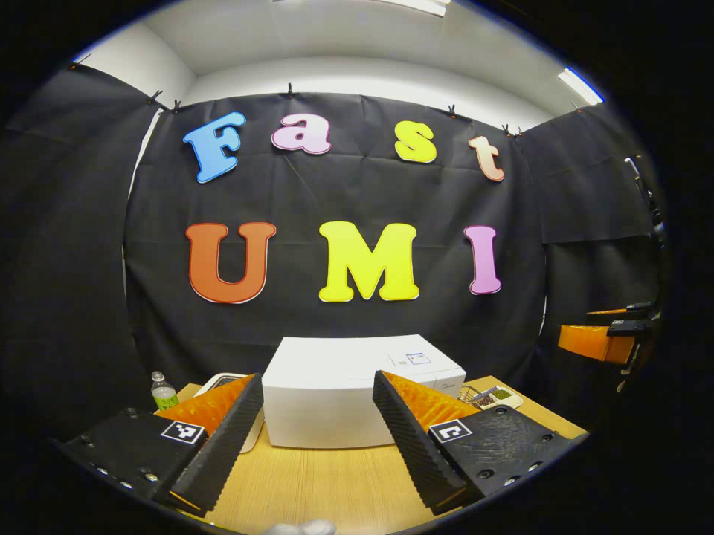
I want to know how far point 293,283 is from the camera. It's about 0.683m away.
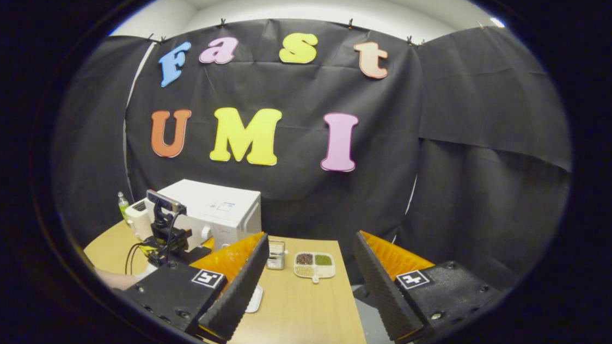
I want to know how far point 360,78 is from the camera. It's about 0.656m away.
